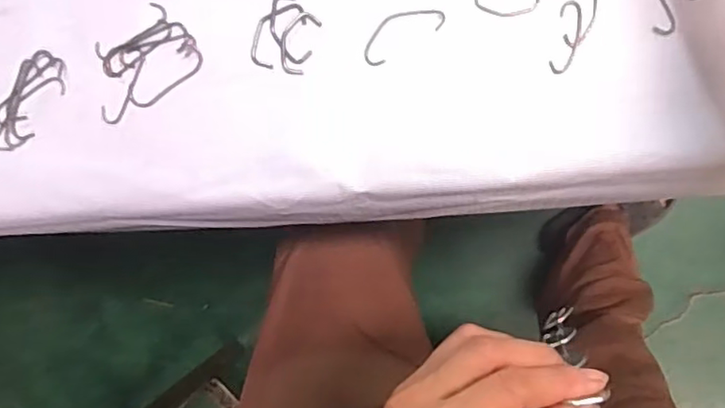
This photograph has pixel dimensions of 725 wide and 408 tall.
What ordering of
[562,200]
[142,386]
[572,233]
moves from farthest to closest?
[142,386]
[572,233]
[562,200]

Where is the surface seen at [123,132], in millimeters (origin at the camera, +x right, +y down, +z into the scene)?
(-128, -38, 348)

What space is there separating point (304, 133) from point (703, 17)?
210 millimetres

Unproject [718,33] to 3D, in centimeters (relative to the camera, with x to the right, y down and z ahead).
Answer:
(17.7, -8.4, 29.3)

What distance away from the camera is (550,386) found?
24.5 cm

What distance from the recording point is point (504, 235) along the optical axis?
1.048 meters

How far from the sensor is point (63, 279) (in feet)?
3.854

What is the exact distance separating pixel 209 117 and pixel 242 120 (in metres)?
0.018

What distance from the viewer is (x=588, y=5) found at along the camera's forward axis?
304 millimetres

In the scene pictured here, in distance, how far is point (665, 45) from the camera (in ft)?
0.979

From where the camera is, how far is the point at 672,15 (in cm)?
29.8

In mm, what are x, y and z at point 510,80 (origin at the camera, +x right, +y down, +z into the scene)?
(78, -63, 313)

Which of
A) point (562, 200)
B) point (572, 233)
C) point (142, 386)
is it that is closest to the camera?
point (562, 200)

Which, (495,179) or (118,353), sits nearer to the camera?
(495,179)

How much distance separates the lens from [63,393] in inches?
48.04

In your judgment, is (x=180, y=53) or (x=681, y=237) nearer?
(x=180, y=53)

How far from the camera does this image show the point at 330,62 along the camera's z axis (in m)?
0.328

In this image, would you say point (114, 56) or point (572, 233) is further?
point (572, 233)

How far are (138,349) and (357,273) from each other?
83.5 cm

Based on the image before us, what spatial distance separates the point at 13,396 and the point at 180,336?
1.282 feet

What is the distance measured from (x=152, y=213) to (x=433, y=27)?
0.181m

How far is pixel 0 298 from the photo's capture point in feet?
3.959

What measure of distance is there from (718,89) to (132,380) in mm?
1142
